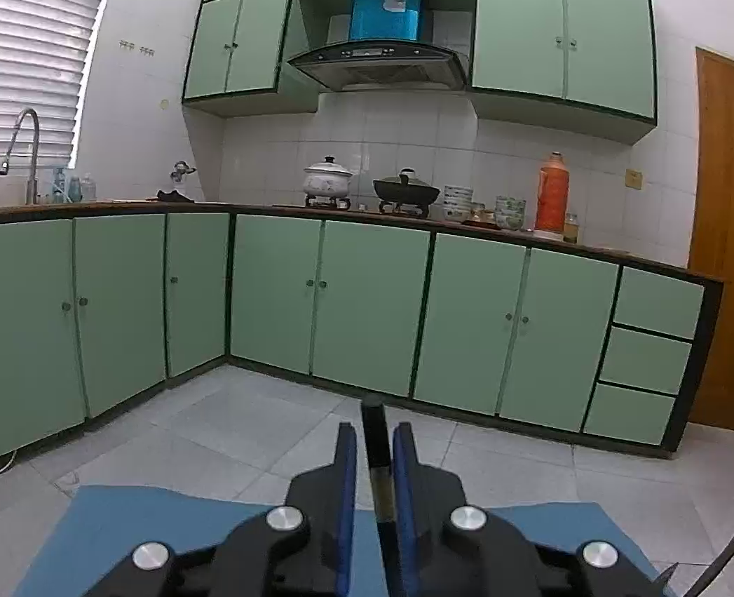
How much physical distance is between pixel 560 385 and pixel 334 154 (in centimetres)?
166.5

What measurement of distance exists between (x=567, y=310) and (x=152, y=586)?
165.3cm

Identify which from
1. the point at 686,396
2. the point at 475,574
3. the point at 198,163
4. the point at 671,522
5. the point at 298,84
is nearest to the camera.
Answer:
the point at 475,574

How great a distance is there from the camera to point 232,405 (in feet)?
5.456

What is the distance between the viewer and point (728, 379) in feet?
5.705

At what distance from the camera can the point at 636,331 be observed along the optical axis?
1.416 meters

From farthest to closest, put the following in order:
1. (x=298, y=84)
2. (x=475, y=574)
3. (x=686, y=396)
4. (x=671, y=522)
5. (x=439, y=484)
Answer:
(x=298, y=84)
(x=686, y=396)
(x=671, y=522)
(x=439, y=484)
(x=475, y=574)

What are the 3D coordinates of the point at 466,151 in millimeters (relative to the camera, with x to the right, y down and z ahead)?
(504, -756, 2084)

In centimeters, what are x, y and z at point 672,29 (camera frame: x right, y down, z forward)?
(163.8, -151.7, 155.4)

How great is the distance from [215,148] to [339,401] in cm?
175.0

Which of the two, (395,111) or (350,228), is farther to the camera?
(395,111)

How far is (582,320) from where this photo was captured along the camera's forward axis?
4.886ft

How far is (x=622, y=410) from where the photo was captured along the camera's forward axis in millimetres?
1472

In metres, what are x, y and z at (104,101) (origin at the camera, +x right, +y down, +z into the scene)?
(-1.239, -0.961, 1.617)

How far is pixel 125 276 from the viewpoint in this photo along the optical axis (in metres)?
1.380

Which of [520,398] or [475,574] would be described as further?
[520,398]

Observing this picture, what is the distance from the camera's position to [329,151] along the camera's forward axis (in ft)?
7.645

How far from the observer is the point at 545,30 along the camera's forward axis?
143.6cm

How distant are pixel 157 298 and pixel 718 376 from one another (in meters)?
2.792

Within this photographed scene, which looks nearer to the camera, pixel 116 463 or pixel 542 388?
pixel 116 463

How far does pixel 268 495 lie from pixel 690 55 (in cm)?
281.0

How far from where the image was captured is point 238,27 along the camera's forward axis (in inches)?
75.34

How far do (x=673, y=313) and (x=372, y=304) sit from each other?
1226mm
